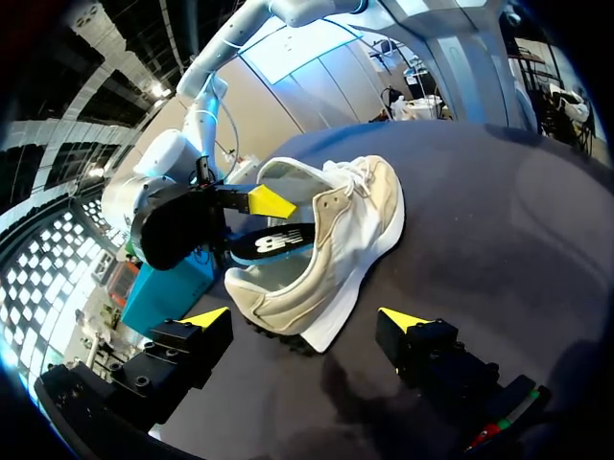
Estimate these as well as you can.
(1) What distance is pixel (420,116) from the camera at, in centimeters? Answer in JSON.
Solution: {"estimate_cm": 169.5}
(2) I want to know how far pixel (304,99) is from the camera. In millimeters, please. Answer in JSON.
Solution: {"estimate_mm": 1950}
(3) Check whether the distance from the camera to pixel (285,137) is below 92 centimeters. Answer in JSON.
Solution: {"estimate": false}
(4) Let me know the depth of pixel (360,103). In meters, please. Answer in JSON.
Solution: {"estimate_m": 2.217}
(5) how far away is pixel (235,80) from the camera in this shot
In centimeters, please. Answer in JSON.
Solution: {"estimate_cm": 160.2}
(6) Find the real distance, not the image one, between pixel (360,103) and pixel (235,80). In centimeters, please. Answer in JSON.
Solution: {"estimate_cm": 159.8}
